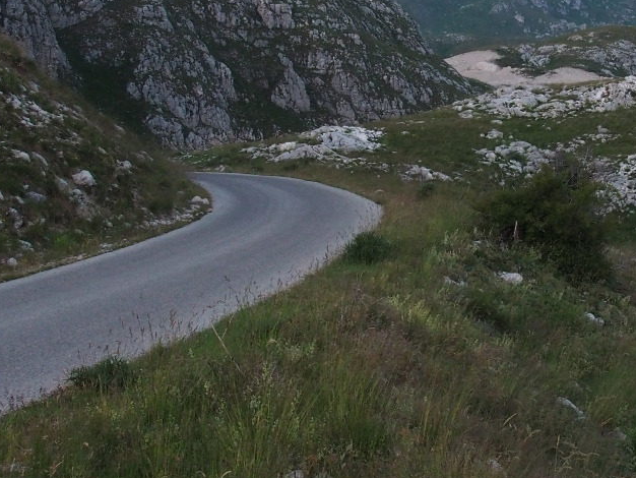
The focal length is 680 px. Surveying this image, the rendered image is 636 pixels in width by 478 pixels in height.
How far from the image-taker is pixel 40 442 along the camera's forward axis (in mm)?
5791

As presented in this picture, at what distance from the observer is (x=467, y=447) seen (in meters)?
5.58

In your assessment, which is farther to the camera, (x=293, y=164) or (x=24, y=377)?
(x=293, y=164)

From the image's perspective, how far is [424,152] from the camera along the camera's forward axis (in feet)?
139

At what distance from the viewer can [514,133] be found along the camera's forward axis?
44.3 metres

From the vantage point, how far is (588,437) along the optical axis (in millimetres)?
7024

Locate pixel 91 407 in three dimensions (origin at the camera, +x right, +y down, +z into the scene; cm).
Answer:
(-188, 141, 638)

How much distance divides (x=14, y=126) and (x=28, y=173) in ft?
6.82

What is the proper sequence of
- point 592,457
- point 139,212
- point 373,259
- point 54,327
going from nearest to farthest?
point 592,457 → point 54,327 → point 373,259 → point 139,212

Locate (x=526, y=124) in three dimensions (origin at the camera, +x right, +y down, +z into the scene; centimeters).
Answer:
(1471, -803, 4574)

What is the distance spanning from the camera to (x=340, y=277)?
11.7m

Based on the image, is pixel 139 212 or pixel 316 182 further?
pixel 316 182

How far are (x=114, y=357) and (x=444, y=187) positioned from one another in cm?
2593

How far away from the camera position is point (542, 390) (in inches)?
312

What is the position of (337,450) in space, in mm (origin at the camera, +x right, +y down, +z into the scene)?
(185, 1619, 5488)

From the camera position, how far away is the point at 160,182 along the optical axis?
25.4m

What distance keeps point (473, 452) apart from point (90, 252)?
12722 millimetres

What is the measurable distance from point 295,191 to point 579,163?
15.1 metres

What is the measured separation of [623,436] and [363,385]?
3492 millimetres

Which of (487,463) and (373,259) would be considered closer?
(487,463)

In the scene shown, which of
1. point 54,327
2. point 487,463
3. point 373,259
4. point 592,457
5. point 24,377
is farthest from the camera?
point 373,259

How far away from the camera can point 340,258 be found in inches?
543

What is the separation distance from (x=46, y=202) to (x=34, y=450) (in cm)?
1309
